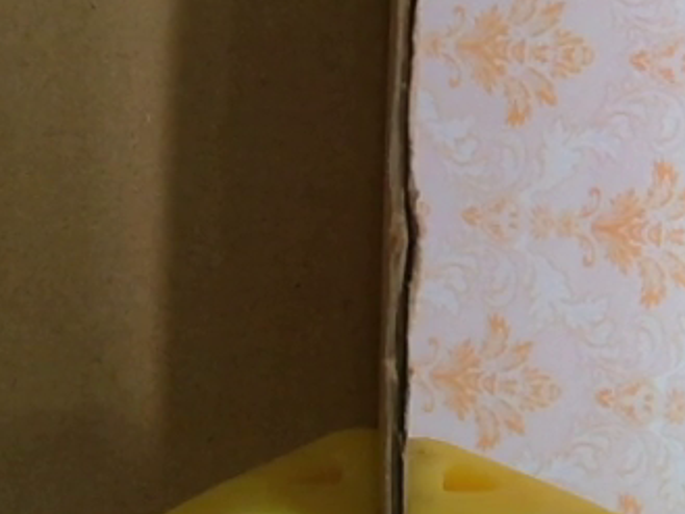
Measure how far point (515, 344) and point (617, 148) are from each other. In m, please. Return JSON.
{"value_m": 0.093}

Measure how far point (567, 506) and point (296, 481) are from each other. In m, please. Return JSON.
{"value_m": 0.026}

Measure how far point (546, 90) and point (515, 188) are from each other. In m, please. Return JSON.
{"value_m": 0.043}

